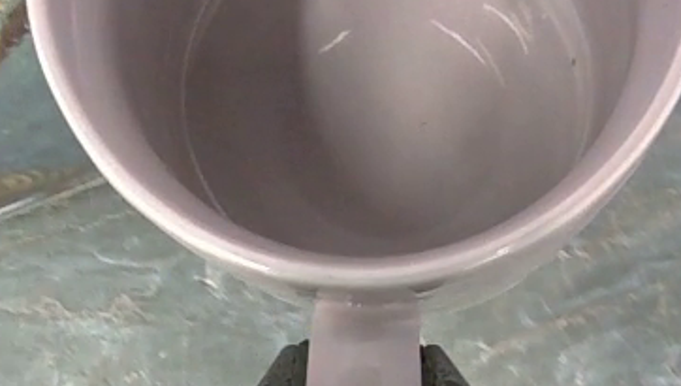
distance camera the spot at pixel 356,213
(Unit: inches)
5.9in.
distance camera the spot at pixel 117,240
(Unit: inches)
10.0in.
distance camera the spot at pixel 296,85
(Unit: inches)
6.0in.
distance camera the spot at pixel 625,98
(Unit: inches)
4.4in.
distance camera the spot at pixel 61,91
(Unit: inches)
4.2in.
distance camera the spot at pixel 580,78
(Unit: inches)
5.6in.
